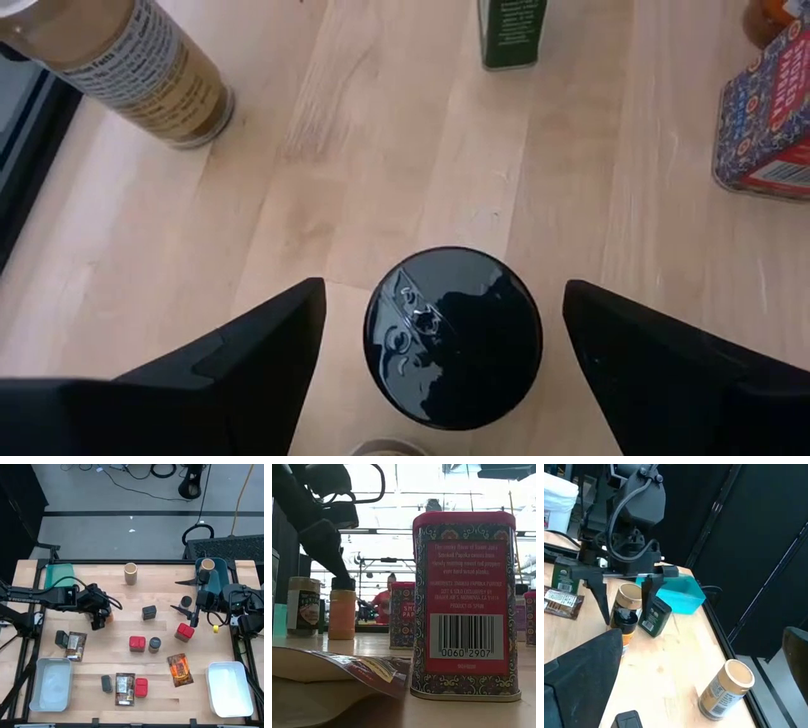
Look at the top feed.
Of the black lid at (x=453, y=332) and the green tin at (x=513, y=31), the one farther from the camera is the green tin.
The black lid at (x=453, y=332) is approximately 4 cm in width.
